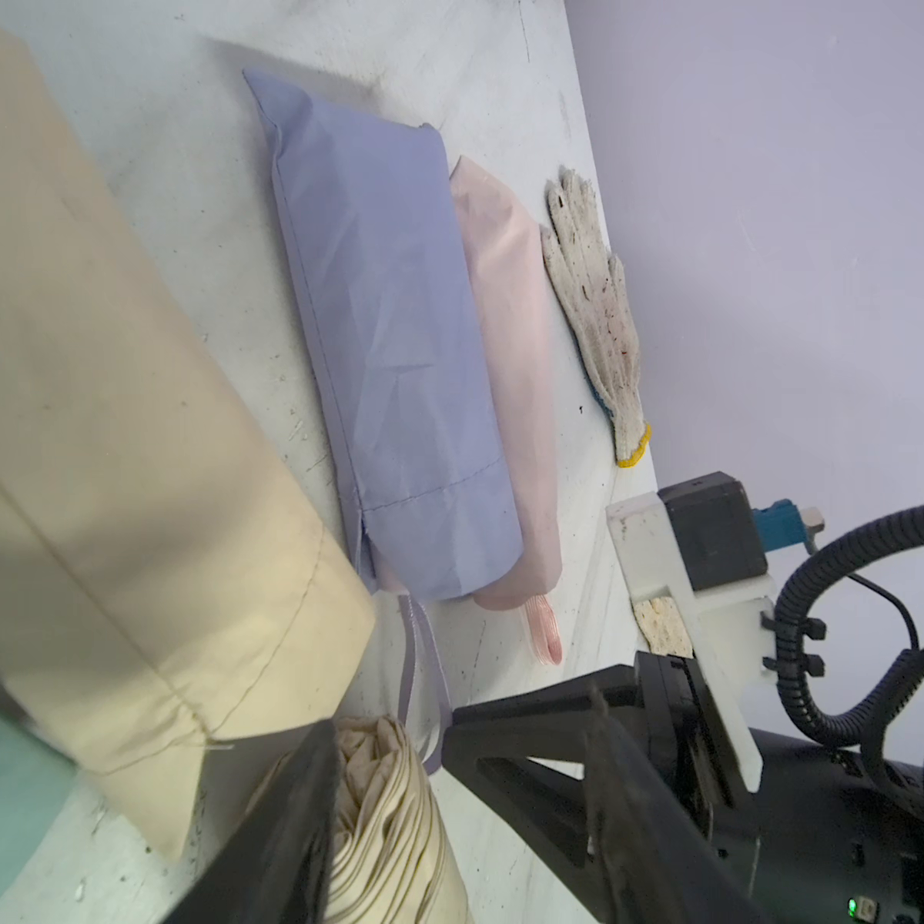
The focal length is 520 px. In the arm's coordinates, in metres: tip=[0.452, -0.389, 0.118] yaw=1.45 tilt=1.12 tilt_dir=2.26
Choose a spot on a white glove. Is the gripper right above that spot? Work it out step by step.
White glove: pixel (586, 271)
Going straight down, the gripper lands at: (284, 710)
Error right in the image ≈ 0.260 m
Error up in the image ≈ 0.254 m
Image right, in the arm's axes = (cos(yaw), sin(yaw)) = (cos(1.45), sin(1.45)) = (0.121, 0.993)
Image up, in the arm's axes = (-sin(yaw), cos(yaw)) = (-0.993, 0.121)
Move = error right × image right + error up × image up = 0.260 × (0.121, 0.993) + 0.254 × (-0.993, 0.121) = (-0.221, 0.289) m
Goal = tip + move = (0.452, -0.389) + (-0.221, 0.289) = (0.231, -0.100) m
Distance to move = √((-0.221)² + 0.289²) = 0.364 m
Lined up (within 0.02 m)? 0.364 ≥ 0.02, so no
